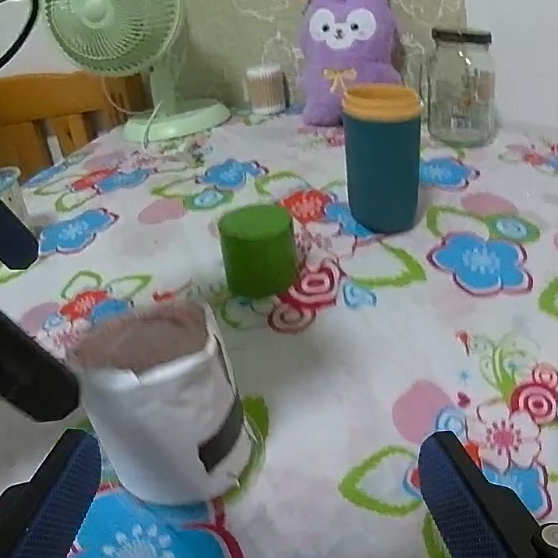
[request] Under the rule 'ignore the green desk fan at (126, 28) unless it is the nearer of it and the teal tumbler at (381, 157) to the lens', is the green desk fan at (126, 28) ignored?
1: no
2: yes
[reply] 2: yes
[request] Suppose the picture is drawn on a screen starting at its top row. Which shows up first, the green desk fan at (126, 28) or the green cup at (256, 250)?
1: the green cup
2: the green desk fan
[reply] 2: the green desk fan
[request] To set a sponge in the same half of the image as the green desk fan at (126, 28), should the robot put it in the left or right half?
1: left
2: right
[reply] 1: left
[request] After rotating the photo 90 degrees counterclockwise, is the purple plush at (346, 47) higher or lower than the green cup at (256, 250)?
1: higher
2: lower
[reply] 1: higher
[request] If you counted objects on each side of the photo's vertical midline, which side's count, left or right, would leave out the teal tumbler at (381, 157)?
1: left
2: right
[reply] 1: left
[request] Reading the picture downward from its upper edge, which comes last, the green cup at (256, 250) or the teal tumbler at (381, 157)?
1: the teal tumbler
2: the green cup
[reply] 2: the green cup
